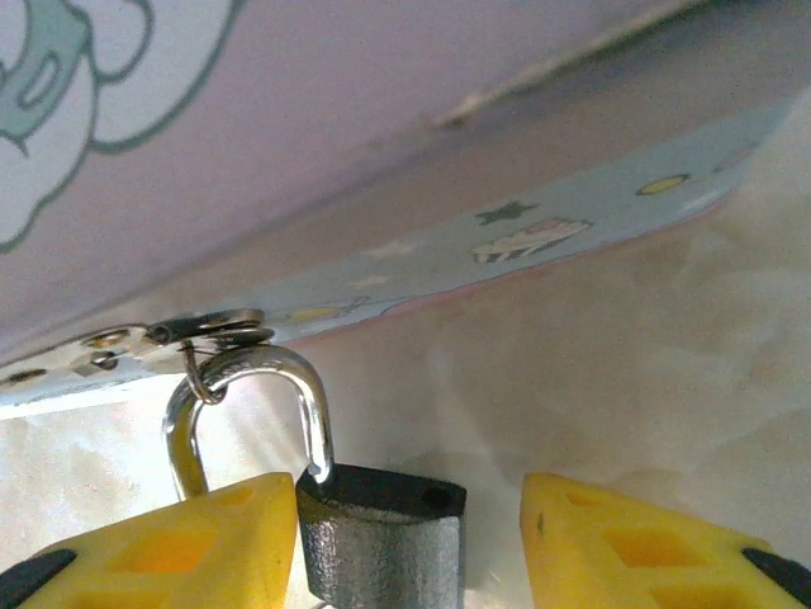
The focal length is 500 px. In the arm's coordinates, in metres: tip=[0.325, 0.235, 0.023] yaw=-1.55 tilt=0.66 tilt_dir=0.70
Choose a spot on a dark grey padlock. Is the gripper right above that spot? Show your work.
Dark grey padlock: at (379, 539)
Spot straight below the gripper: (409, 498)
Offset right in the picture ≈ -0.003 m
Offset up in the picture ≈ -0.006 m
Picture right, in the arm's axes = (cos(yaw), sin(yaw)) = (cos(-1.55), sin(-1.55)) = (0.021, -1.000)
Picture up, in the arm's axes = (-sin(yaw), cos(yaw)) = (1.000, 0.021)
Move = offset right * picture right + offset up * picture up = -0.003 * (0.021, -1.000) + (-0.006) * (1.000, 0.021) = (-0.006, 0.003) m
Goal = tip + move = (0.325, 0.235) + (-0.006, 0.003) = (0.319, 0.238) m
Distance to move = sqrt((-0.006)^2 + 0.003^2) = 0.007 m
Lined up (within 0.02 m)? 0.007 < 0.02, so yes
